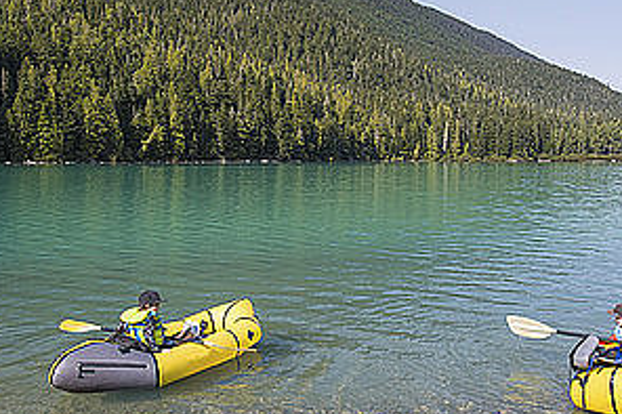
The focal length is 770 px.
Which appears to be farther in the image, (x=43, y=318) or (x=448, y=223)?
(x=448, y=223)

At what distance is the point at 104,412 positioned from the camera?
13.1m

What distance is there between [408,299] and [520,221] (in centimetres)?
2376

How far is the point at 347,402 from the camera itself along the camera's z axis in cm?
1358

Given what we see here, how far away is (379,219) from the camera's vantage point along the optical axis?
1786 inches

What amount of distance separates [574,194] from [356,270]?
48.7m

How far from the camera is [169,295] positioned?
22.8 m

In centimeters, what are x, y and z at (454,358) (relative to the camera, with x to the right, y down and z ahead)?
(303, 318, 1636)

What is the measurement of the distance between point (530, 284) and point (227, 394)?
13.9 meters

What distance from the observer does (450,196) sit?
65621 mm

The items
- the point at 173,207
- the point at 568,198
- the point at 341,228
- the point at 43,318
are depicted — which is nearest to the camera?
the point at 43,318

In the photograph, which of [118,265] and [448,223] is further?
[448,223]

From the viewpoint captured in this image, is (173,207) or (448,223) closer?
(448,223)

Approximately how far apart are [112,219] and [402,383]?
31830 mm

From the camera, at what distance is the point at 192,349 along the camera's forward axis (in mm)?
14978

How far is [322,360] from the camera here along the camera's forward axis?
1621 centimetres

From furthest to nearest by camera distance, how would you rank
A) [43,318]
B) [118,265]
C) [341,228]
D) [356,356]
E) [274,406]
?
[341,228] > [118,265] > [43,318] > [356,356] > [274,406]

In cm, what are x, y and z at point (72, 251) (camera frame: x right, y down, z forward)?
(-954, 176, 3139)

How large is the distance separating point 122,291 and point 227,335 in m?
8.24

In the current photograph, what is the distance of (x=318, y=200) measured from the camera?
2343 inches

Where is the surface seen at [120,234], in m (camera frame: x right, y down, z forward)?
(-8.99, 1.28, 37.01)

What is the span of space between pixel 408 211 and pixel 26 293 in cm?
3205

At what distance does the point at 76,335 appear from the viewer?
59.7 ft
